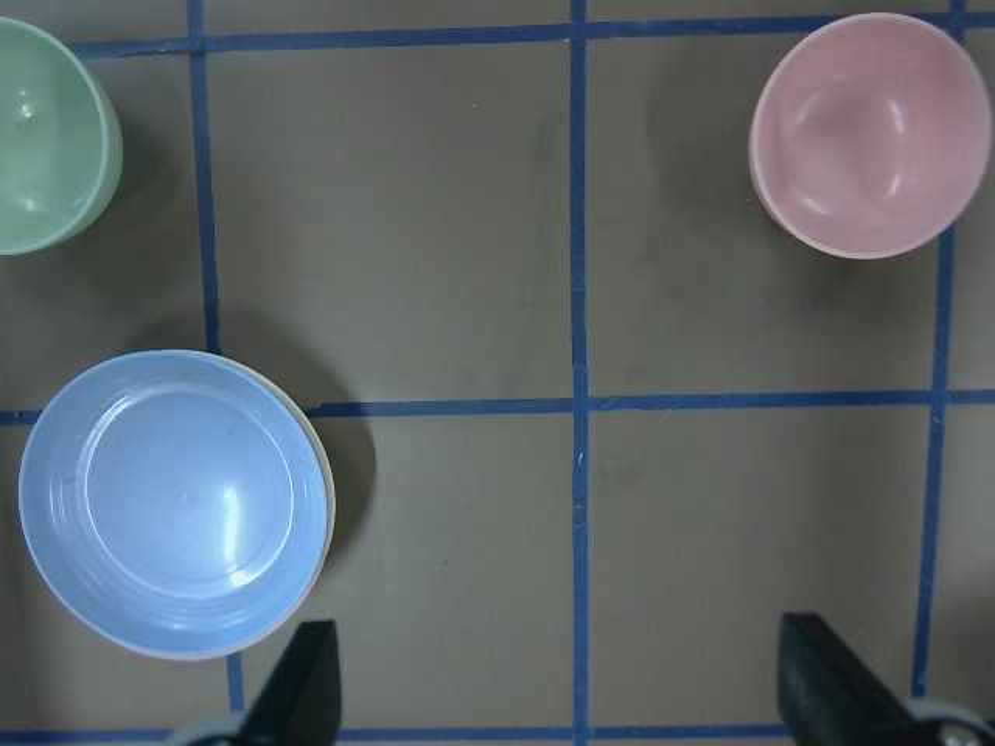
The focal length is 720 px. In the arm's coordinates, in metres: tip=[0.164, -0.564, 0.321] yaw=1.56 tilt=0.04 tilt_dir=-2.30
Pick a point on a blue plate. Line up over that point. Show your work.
Blue plate: at (178, 493)
Where the gripper would land: (537, 428)
Offset right in the picture: about -0.248 m
Offset up in the picture: about -0.041 m
Picture right, in the arm's axes = (cos(yaw), sin(yaw)) = (cos(1.56), sin(1.56)) = (0.011, 1.000)
Picture up, in the arm's axes = (-sin(yaw), cos(yaw)) = (-1.000, 0.011)
Move = offset right * picture right + offset up * picture up = -0.248 * (0.011, 1.000) + (-0.041) * (-1.000, 0.011) = (0.038, -0.248) m
Target = tip + move = (0.164, -0.564) + (0.038, -0.248) = (0.202, -0.812) m
Distance to move = sqrt(0.038^2 + (-0.248)^2) = 0.251 m
Lined up before the move (within 0.02 m)? 0.251 >= 0.02, so no
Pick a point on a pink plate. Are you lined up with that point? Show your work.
Pink plate: at (872, 131)
Where the gripper would land: (537, 428)
Offset right in the picture: about 0.215 m
Offset up in the picture: about 0.187 m
Picture right, in the arm's axes = (cos(yaw), sin(yaw)) = (cos(1.56), sin(1.56)) = (0.011, 1.000)
Picture up, in the arm's axes = (-sin(yaw), cos(yaw)) = (-1.000, 0.011)
Move = offset right * picture right + offset up * picture up = 0.215 * (0.011, 1.000) + 0.187 * (-1.000, 0.011) = (-0.185, 0.217) m
Target = tip + move = (0.164, -0.564) + (-0.185, 0.217) = (-0.021, -0.347) m
Distance to move = sqrt((-0.185)^2 + 0.217^2) = 0.285 m
Lined up (within 0.02 m)? 0.285 >= 0.02, so no
